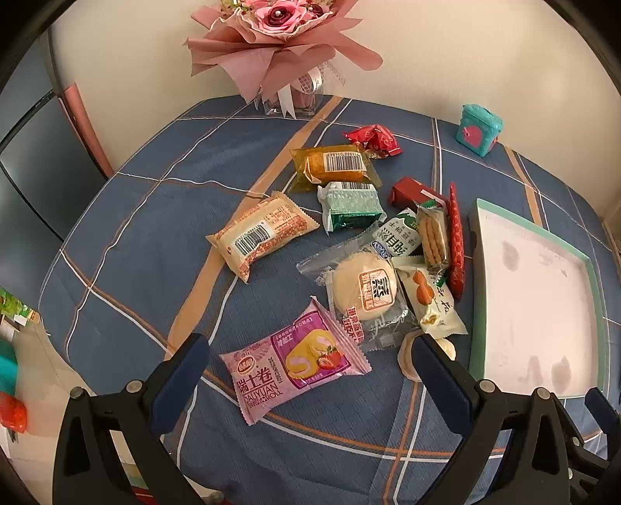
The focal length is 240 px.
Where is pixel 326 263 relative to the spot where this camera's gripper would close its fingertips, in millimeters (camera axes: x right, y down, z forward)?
(14, -38, 63)

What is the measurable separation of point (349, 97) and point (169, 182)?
0.439 m

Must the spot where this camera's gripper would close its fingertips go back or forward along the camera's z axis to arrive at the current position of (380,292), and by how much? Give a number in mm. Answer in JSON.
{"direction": "forward", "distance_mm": 46}

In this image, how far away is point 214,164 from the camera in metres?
0.337

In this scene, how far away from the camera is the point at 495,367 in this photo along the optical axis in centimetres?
16.8

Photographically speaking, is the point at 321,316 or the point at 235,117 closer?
the point at 321,316

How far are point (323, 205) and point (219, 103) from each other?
51.2 cm

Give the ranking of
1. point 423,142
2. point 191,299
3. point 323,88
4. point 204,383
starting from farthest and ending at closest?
point 323,88 → point 423,142 → point 191,299 → point 204,383

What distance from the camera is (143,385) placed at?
0.061 meters

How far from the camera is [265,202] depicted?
0.776 ft

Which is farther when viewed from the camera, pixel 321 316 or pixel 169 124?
pixel 169 124

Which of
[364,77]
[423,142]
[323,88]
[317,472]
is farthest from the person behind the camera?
[323,88]

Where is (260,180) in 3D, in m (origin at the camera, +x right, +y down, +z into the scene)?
(-0.067, -0.118, 0.306)

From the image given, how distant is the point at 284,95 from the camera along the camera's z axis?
32.7cm

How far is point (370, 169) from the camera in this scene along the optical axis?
0.273 m

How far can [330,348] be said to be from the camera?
0.153m

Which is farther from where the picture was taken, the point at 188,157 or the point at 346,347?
the point at 188,157

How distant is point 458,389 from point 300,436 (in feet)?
0.481

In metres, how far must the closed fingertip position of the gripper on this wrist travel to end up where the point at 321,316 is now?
0.040

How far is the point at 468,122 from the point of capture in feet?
1.036

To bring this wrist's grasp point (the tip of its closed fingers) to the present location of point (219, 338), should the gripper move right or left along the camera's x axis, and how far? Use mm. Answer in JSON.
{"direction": "left", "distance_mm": 83}

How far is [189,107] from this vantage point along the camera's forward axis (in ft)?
1.893

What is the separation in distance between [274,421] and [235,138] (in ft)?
1.428

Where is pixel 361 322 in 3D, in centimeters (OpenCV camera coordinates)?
(4.0, 4.2, 17.4)

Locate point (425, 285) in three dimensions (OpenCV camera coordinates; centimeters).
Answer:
(9.8, 1.6, 18.3)

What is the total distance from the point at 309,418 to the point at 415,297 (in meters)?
0.133

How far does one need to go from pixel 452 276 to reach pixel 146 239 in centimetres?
36.4
